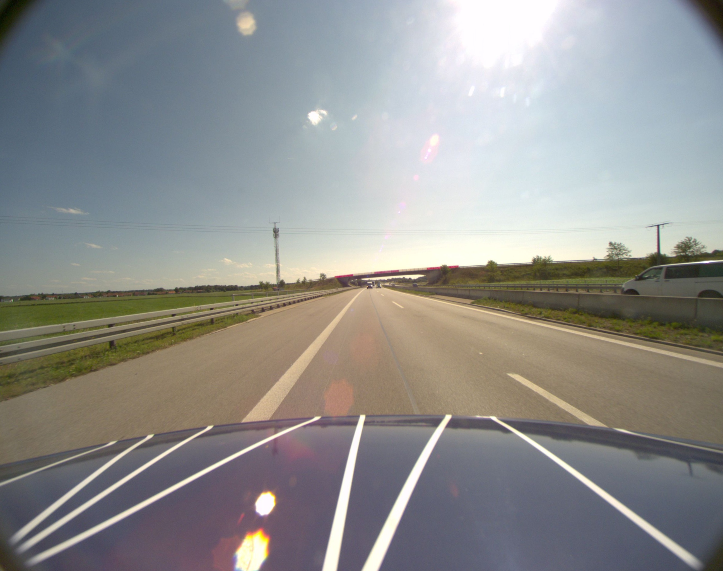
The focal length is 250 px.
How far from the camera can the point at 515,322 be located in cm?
986

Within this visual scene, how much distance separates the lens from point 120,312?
47158 millimetres

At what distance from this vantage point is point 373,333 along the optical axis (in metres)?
8.57

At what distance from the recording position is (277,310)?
1667cm

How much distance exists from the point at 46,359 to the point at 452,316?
12640 millimetres

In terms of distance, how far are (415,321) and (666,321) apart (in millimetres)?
7262

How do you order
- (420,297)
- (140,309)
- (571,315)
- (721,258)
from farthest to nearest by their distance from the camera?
(721,258), (140,309), (420,297), (571,315)

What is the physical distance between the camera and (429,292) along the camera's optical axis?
32532 millimetres

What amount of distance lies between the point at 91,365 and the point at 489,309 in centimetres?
1542

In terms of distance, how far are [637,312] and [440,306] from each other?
9.82 m

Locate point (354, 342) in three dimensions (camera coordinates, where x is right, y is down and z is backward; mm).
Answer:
(-256, 1557, -7350)

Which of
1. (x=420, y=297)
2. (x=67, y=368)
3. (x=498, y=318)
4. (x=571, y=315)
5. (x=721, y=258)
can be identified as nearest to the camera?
(x=67, y=368)

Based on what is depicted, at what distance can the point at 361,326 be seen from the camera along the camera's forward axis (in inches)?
393

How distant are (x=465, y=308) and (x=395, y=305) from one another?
17.1 ft

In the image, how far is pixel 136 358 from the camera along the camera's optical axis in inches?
237

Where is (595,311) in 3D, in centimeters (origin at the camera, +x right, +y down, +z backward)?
(844, 85, -922)

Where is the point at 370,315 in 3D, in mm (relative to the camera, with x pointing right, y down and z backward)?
(406, 1415, -13382)

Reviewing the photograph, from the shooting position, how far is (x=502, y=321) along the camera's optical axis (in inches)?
405

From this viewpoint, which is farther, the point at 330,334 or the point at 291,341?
the point at 330,334

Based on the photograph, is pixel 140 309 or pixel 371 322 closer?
pixel 371 322

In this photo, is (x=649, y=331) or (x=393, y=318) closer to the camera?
(x=649, y=331)

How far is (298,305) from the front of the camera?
20.5 metres

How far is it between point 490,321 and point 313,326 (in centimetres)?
728
